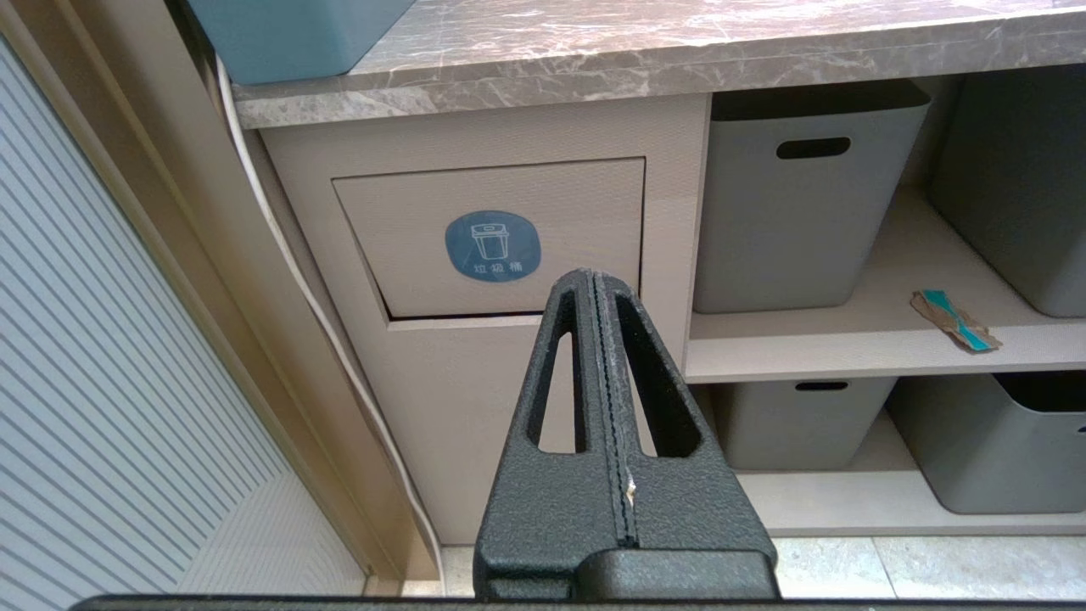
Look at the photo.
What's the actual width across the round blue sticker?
roughly 9.9 centimeters

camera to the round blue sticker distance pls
roughly 58.1 centimeters

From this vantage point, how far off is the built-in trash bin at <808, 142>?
roughly 63.4 centimeters

